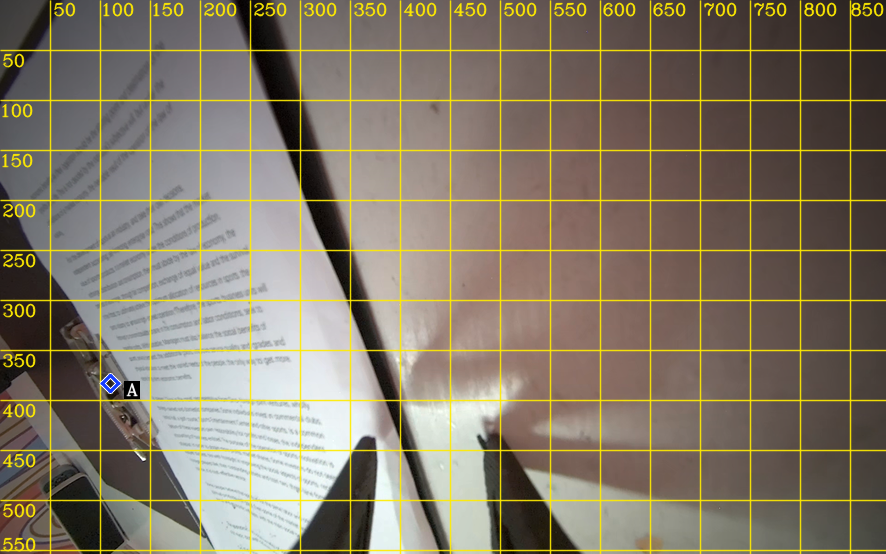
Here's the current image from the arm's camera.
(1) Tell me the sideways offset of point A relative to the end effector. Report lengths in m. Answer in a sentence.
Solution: Taken left-right from the claw, point A is located 0.213m left.
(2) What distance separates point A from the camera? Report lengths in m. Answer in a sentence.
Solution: Point A lies at roughly 0.208m from the camera.
